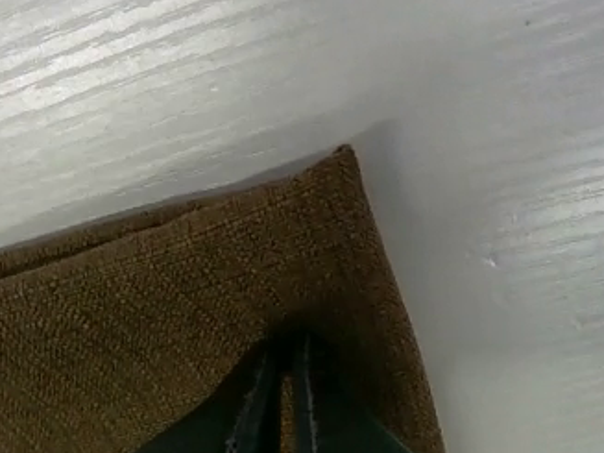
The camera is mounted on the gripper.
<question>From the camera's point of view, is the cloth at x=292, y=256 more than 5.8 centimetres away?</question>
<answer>Yes</answer>
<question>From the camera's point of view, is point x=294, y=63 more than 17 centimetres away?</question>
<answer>No</answer>
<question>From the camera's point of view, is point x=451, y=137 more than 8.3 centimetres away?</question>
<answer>Yes</answer>
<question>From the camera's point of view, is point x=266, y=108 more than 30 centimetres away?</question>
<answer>No</answer>
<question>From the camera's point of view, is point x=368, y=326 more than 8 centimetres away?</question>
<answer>Yes</answer>
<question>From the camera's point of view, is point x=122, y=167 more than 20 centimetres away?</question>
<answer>No</answer>
